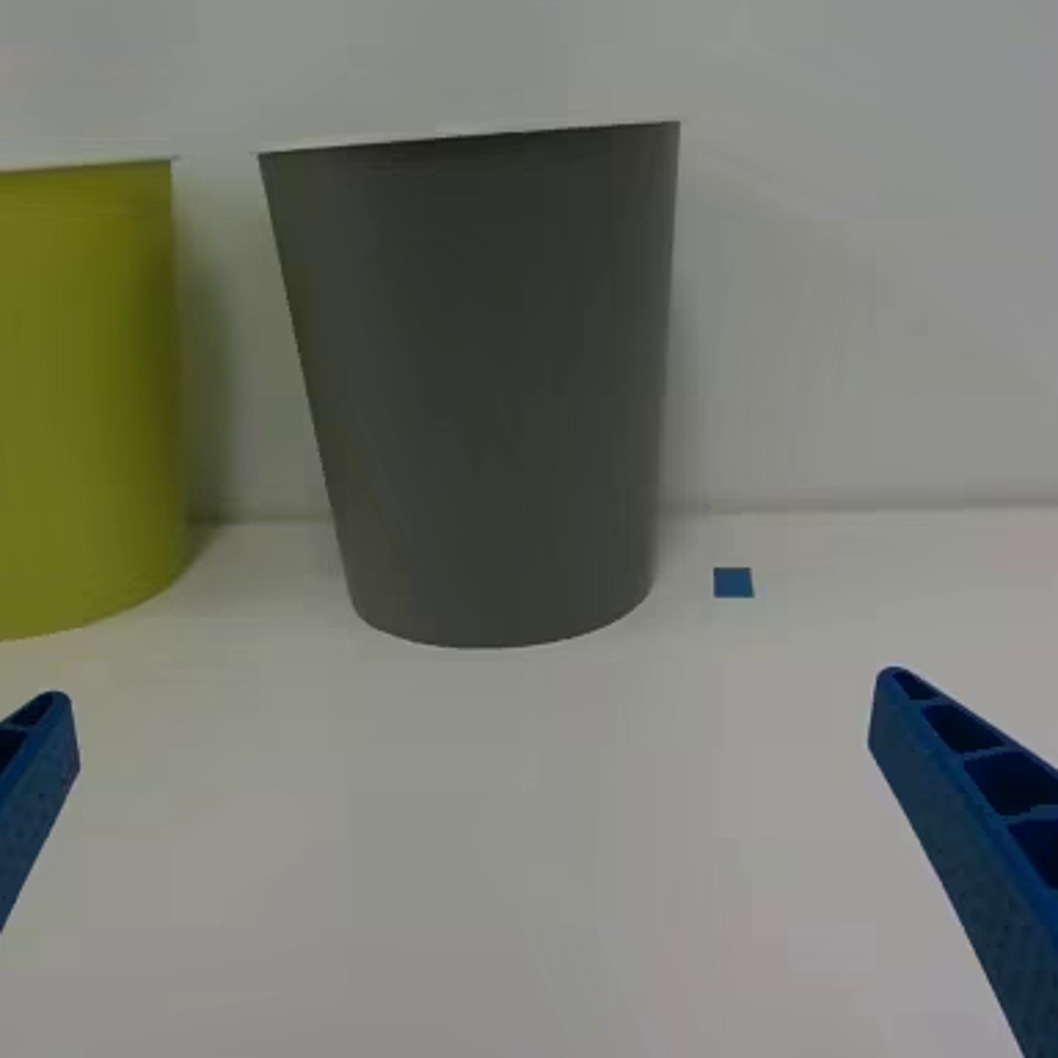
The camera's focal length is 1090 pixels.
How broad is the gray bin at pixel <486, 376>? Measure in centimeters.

16.2 cm

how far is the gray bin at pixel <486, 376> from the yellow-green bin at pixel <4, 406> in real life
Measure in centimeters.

23.1 cm

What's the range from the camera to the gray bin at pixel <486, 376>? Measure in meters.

0.452 m

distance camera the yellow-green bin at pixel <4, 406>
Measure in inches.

19.8 in

